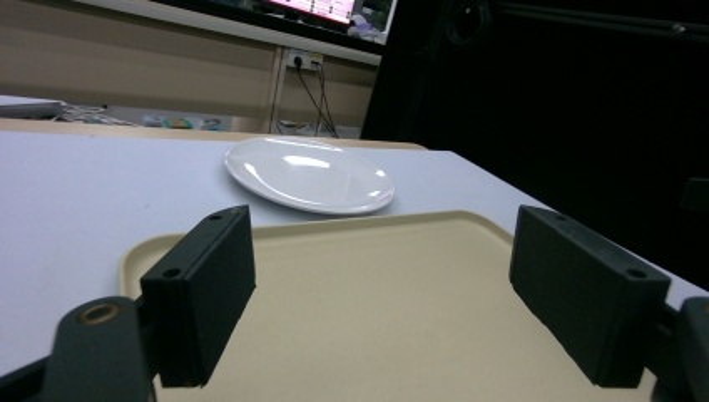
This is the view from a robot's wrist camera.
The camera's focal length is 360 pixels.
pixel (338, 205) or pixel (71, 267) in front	Pixel (71, 267).
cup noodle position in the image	Not found.
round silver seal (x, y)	Not visible.
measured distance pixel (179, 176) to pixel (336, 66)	1493 millimetres.
